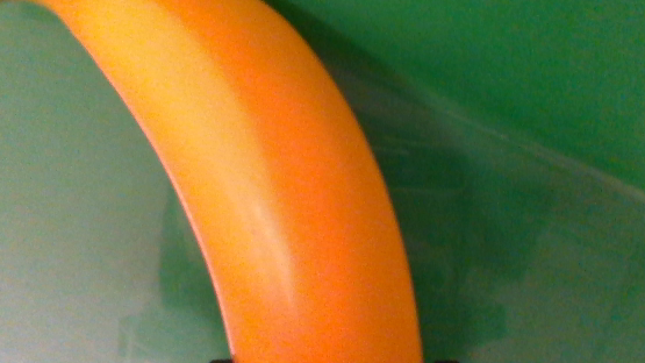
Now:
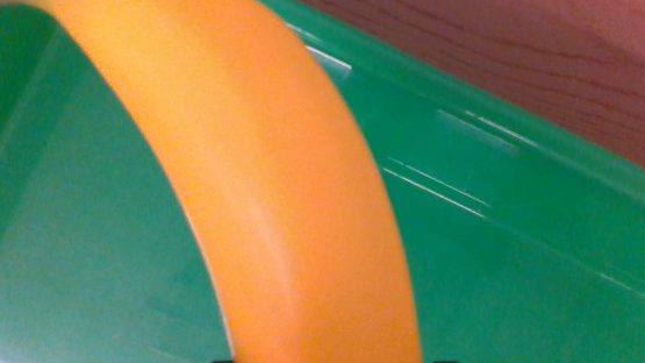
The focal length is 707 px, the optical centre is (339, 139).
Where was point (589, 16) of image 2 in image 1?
out of view
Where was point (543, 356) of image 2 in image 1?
out of view
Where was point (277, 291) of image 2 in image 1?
moved
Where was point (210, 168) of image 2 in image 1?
moved
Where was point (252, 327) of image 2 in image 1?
moved
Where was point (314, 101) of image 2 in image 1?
moved
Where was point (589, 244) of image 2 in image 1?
out of view
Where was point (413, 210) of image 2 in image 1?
[583, 201]
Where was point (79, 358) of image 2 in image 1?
out of view
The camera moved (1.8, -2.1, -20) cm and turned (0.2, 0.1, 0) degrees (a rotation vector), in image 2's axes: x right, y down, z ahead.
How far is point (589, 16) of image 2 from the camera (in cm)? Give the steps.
Same point in image 1: out of view, so can't triangulate
Estimated depth ≈ 37.6 cm
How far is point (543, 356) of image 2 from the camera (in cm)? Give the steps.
Same point in image 1: out of view, so can't triangulate
Estimated depth ≈ 36.2 cm
